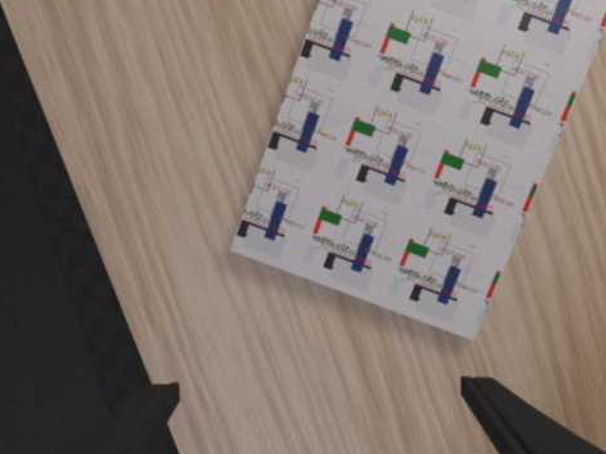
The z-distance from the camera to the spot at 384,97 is 14 inches.
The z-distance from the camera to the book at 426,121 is 14 inches.
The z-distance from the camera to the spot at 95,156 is 15 inches.
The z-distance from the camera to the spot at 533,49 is 14 inches.
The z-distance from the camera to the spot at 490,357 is 15 inches.
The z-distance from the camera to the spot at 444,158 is 14 inches.
